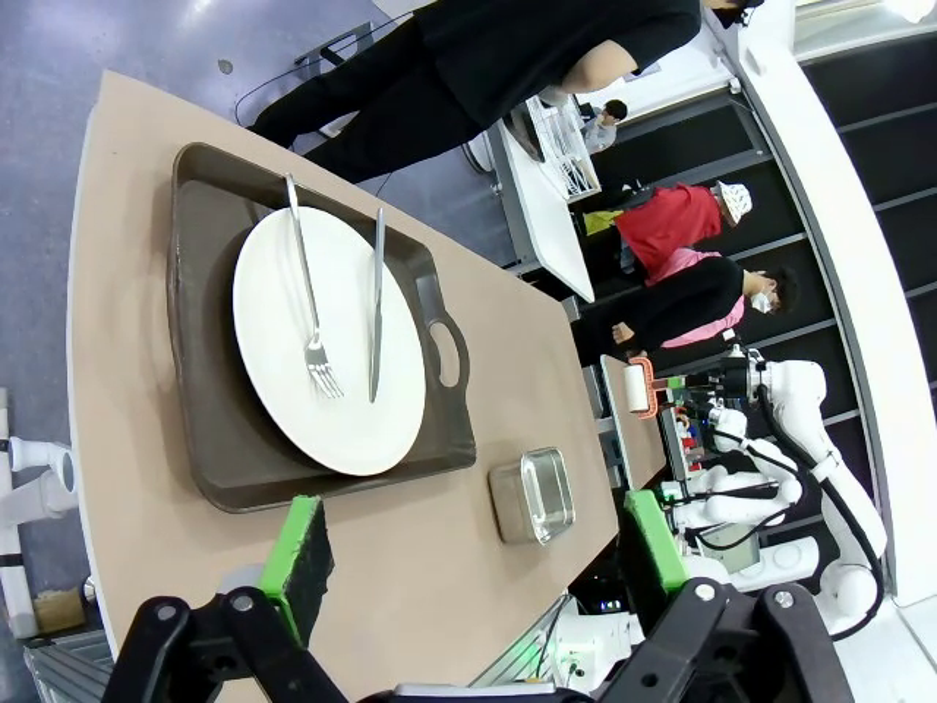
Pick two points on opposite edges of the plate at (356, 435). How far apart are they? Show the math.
True size ~ 25.1 cm
Edge pixels: (276, 211), (380, 472)
Size in the image = sqrt((380 - 276)**2 + (472 - 211)**2) = 281 px
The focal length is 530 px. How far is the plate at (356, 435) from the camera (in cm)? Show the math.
Distance from the camera = focal length * true size / size in the image = 530 * 25.1 / 281 = 47.3 cm
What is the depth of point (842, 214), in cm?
335.2
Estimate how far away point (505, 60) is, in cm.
100.6
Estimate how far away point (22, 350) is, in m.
0.819
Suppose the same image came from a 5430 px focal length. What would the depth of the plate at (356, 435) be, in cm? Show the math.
Distance from the camera = focal length * true size / size in the image = 5430 * 25.1 / 281 = 485.0 cm
